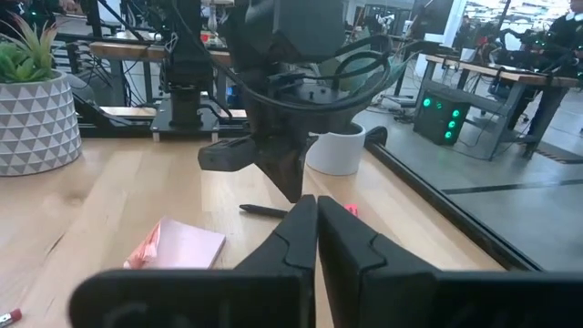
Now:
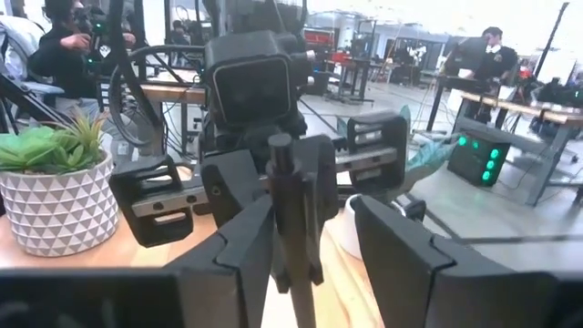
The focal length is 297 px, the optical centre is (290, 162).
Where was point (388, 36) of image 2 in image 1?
[357, 4]
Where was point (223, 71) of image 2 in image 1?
moved
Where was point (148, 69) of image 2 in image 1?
[104, 29]
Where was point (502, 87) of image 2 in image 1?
[463, 50]
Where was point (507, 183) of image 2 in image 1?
[467, 141]
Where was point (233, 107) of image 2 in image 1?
moved
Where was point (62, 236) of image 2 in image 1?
[20, 152]
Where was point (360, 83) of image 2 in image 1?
hidden
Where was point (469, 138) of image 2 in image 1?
[433, 100]
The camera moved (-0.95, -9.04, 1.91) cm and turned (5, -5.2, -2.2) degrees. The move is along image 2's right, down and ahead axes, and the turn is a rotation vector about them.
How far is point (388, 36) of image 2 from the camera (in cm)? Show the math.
In image 1: (357, 4)
Lens distortion: small
Corrected for the turn = (357, 4) rotated by (-5, 5.2, 2.2) degrees = (388, 35)
Parallax in y = 35 − 36 = -1 px, too small to triangulate
Depth by eye ≈ 465.2 cm
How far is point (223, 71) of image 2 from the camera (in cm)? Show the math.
In image 1: it moved, so can't triangulate
Depth by eye ≈ 16.9 cm
